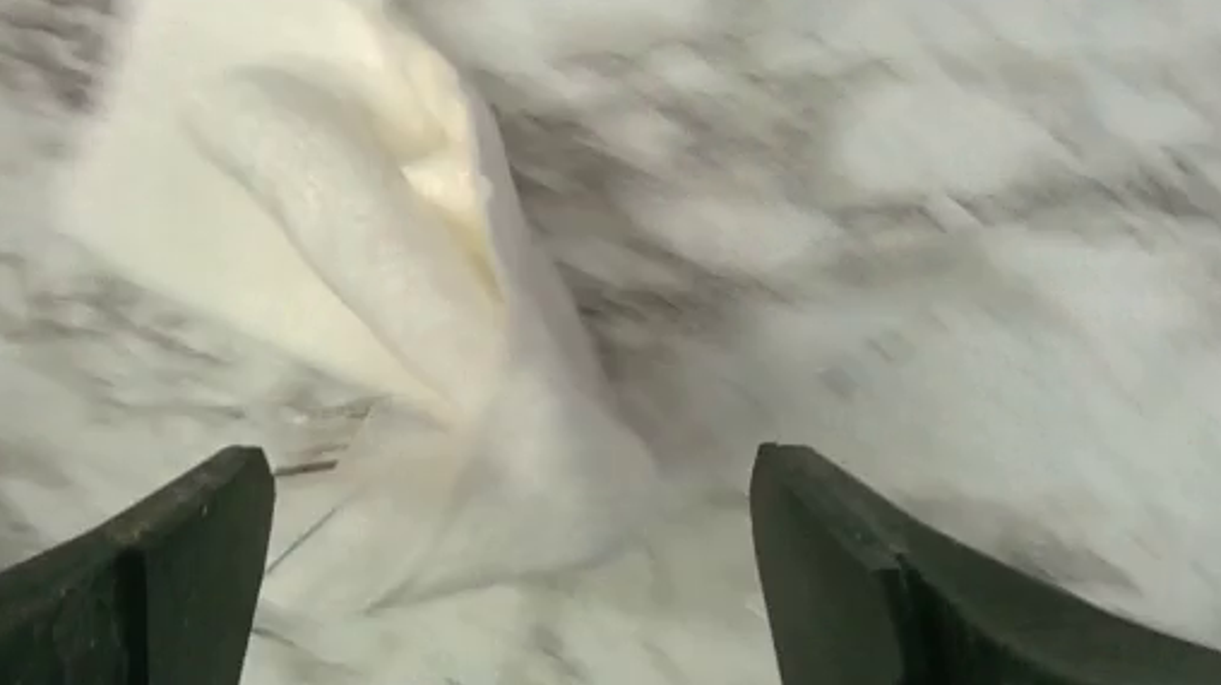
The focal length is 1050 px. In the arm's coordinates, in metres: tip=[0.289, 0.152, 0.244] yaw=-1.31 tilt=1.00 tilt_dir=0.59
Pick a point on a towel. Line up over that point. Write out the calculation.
Towel: at (287, 179)
Where the gripper would land: (834, 417)
Gap right in the image ≈ -0.185 m
Gap up in the image ≈ 0.088 m
Image right, in the arm's axes = (cos(yaw), sin(yaw)) = (cos(-1.31), sin(-1.31)) = (0.258, -0.966)
Image up, in the arm's axes = (-sin(yaw), cos(yaw)) = (0.966, 0.258)
Move = gap right * image right + gap up * image up = -0.185 * (0.258, -0.966) + 0.088 * (0.966, 0.258) = (0.037, 0.201) m
New position = tip + move = (0.289, 0.152) + (0.037, 0.201) = (0.326, 0.353) m
Length of the move = sqrt(0.037^2 + 0.201^2) = 0.204 m
Lined up already (within 0.02 m)? 0.204 >= 0.02, so no
